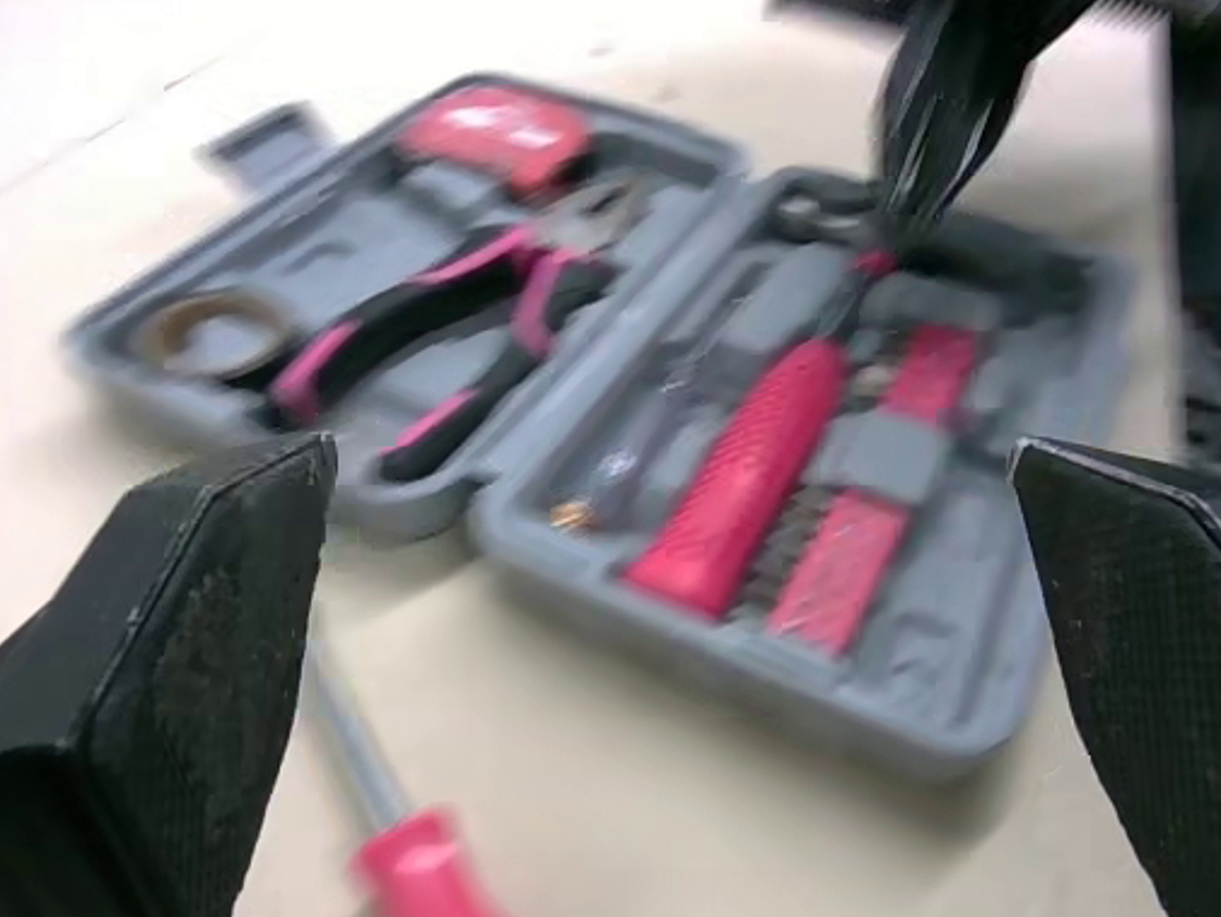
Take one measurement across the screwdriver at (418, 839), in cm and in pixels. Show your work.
Physical span ~ 1.8 cm
Edge pixels: (358, 874), (452, 820)
Span in the image = sqrt((452 - 358)**2 + (874 - 820)**2) = 108 px
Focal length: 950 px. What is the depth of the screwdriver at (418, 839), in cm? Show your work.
Depth = focal length * physical span / span in the image = 950 * 1.8 / 108 = 15.8 cm
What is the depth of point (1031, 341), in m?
0.277
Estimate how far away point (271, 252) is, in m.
0.295
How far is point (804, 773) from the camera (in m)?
0.189
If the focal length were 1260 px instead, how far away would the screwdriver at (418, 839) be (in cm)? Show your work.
Depth = focal length * physical span / span in the image = 1260 * 1.8 / 108 = 21.0 cm
